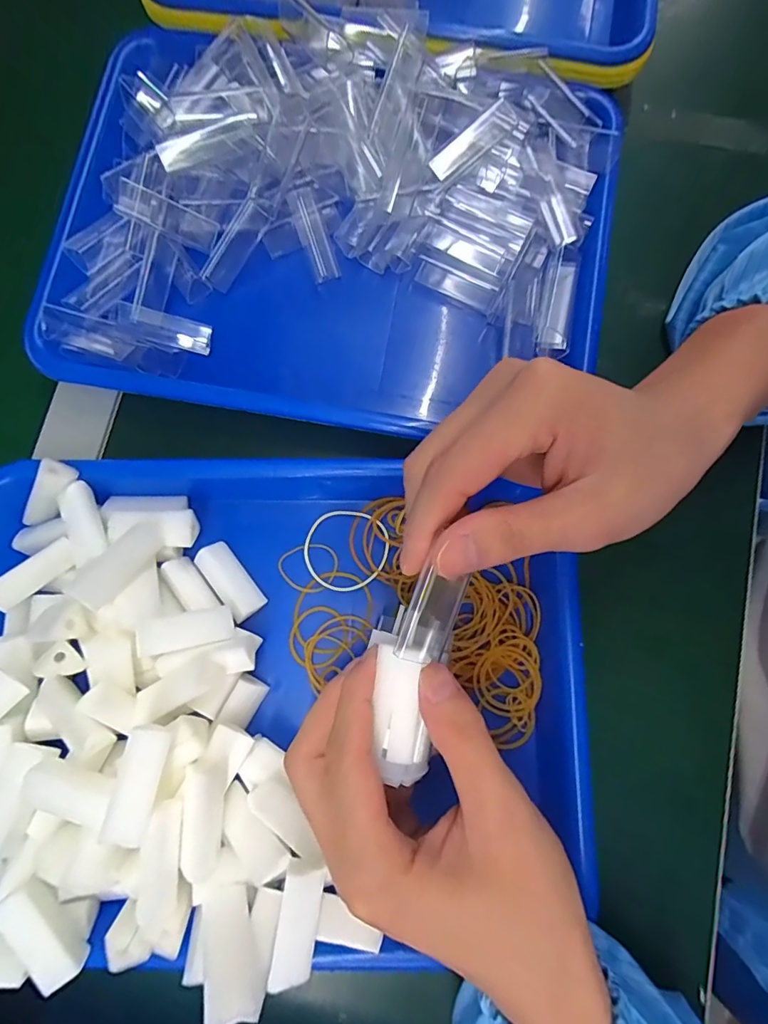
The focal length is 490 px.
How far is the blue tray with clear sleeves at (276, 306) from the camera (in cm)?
29.8
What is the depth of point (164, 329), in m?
0.292
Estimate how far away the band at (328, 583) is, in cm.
28.2
